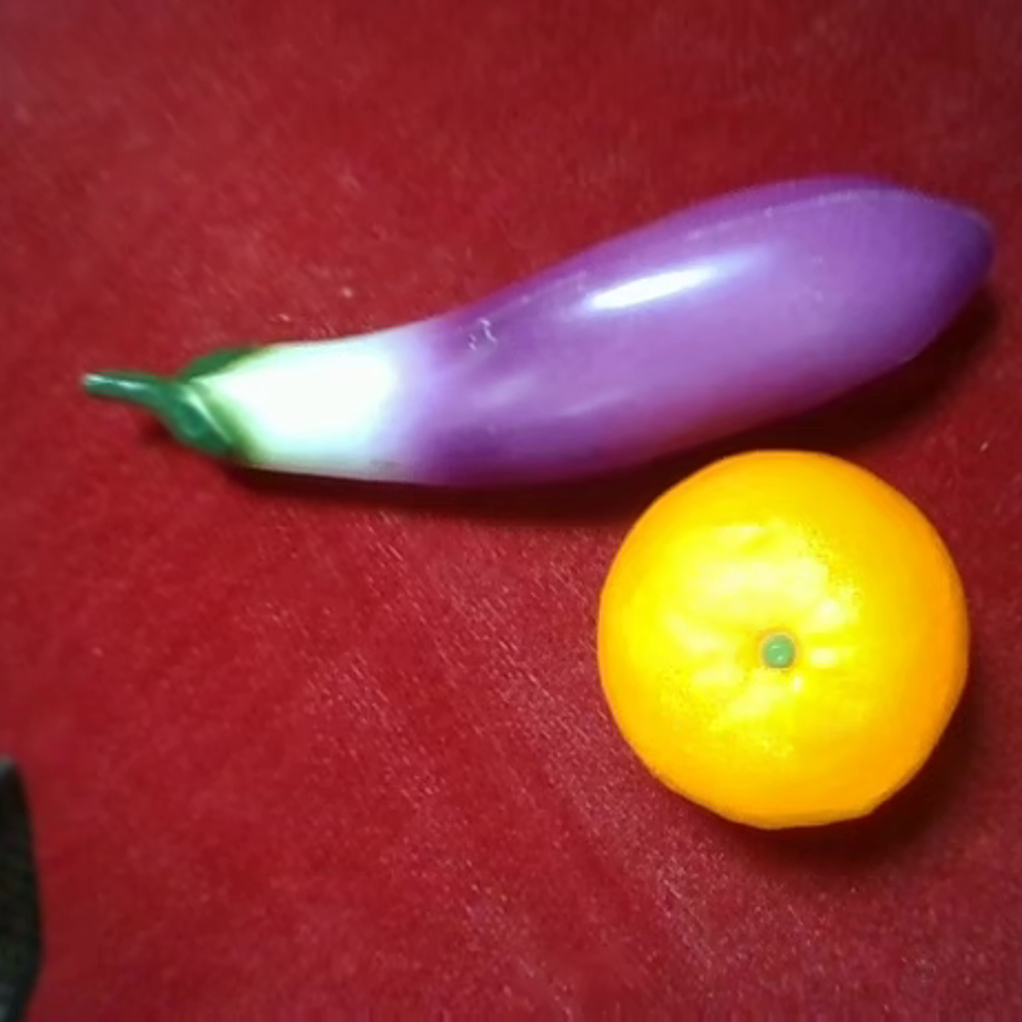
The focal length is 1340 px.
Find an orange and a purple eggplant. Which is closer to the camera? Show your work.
Orange: at (784, 618), depth ≈ 24.4 cm
Purple eggplant: at (755, 304), depth ≈ 27.1 cm
Compare the depths: 24.4 < 27.1
Answer: orange
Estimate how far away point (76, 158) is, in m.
0.349
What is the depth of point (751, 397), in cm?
28.0
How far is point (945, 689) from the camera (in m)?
0.247
